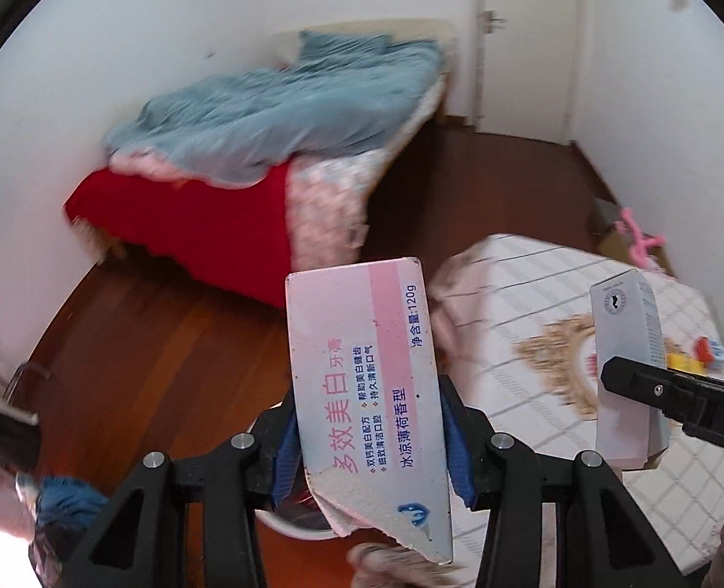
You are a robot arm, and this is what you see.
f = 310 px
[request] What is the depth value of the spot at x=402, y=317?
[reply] Roughly 0.12 meters
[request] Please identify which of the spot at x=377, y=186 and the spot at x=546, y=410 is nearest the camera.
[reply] The spot at x=546, y=410
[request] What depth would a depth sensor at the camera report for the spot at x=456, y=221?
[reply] Roughly 1.30 meters
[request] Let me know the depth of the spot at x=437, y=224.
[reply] Roughly 1.29 meters
